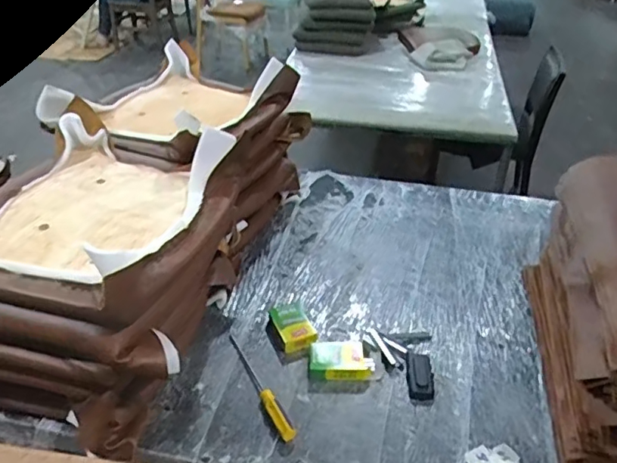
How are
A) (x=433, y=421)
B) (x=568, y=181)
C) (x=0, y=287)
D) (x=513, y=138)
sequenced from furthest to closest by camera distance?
(x=513, y=138) → (x=568, y=181) → (x=433, y=421) → (x=0, y=287)

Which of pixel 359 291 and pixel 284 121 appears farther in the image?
pixel 284 121

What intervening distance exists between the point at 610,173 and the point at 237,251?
86.3 centimetres

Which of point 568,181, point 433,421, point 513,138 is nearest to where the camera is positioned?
point 433,421

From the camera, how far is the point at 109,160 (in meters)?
1.16

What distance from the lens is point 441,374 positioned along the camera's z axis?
1131 millimetres

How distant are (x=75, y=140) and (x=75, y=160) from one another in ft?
0.14

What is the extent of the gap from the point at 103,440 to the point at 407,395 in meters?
0.57

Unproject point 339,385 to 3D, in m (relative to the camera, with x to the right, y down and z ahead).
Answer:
(0.062, 0.310, 1.100)

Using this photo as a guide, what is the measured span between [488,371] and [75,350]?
0.80 m

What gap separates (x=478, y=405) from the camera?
107.1 cm

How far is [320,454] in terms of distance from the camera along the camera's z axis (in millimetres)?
973

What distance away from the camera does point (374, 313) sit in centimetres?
126.8

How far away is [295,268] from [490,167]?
5.403 feet

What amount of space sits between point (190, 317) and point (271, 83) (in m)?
0.65

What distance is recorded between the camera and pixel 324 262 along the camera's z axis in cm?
141.0

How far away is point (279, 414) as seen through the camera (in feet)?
3.31

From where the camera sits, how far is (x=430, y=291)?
1.33m

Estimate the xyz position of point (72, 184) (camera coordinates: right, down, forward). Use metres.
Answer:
(-0.461, -0.091, 1.066)

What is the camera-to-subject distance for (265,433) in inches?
39.71

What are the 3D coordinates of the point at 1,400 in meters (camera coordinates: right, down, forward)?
(-0.570, 0.314, 1.015)

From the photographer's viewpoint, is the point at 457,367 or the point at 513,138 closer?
the point at 457,367
